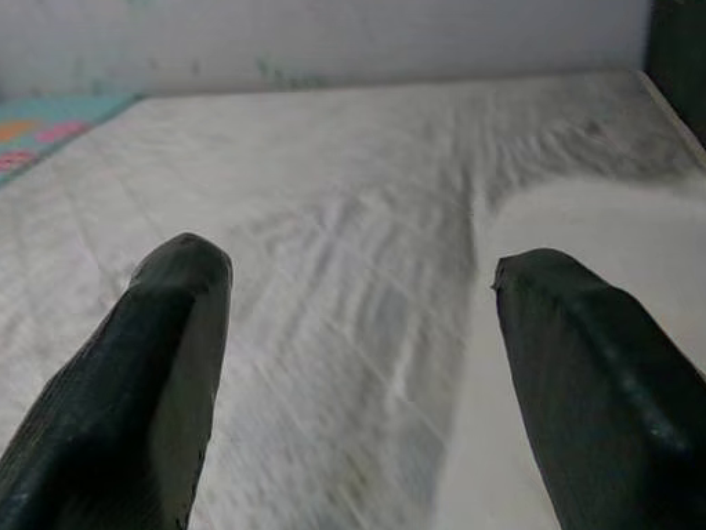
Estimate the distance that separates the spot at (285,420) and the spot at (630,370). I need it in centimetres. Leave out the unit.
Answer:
47.7
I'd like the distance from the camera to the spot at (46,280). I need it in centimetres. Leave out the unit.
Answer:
75.5
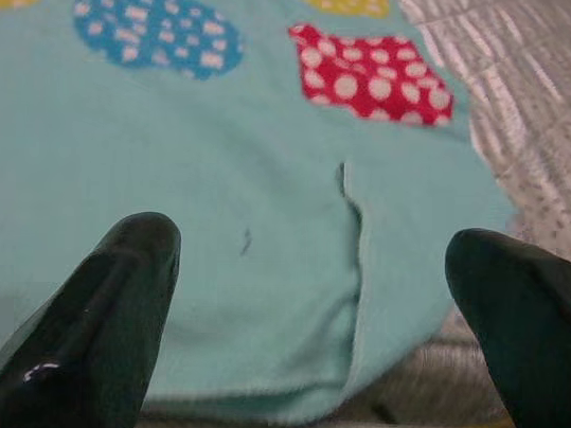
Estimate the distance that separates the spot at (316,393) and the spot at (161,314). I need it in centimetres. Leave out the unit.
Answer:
12.9
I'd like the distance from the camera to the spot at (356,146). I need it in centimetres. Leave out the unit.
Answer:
31.0
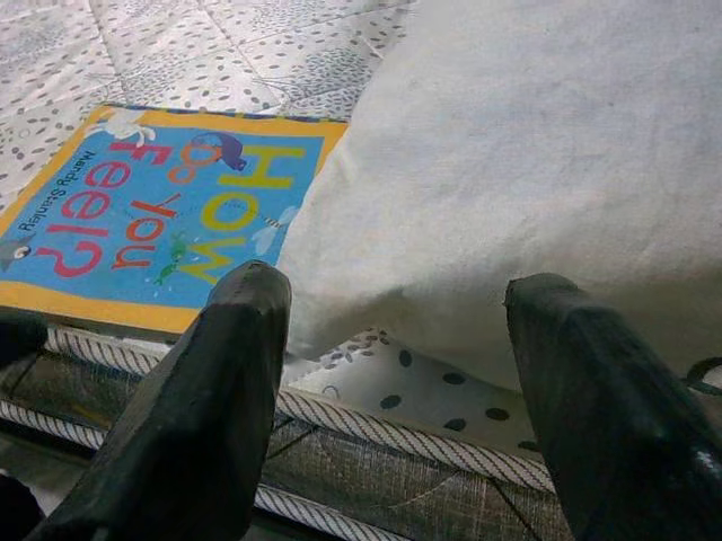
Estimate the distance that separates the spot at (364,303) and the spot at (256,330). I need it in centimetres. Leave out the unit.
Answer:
6.1
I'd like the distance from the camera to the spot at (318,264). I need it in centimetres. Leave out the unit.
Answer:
14.8
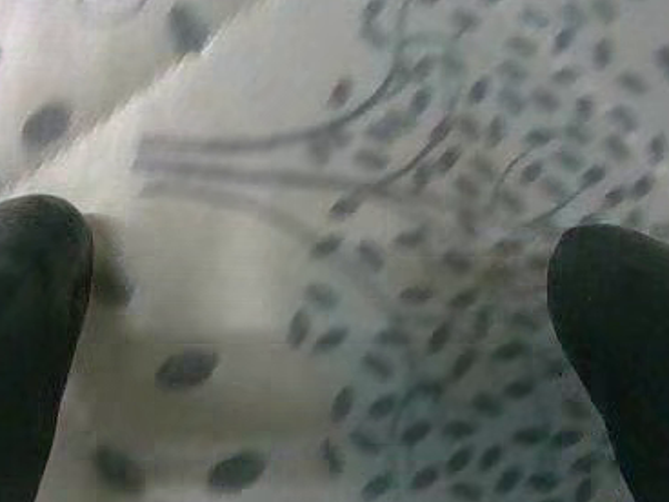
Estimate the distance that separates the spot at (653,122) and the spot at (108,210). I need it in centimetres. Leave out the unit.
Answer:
9.0
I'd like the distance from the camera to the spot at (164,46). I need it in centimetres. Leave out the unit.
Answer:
11.1
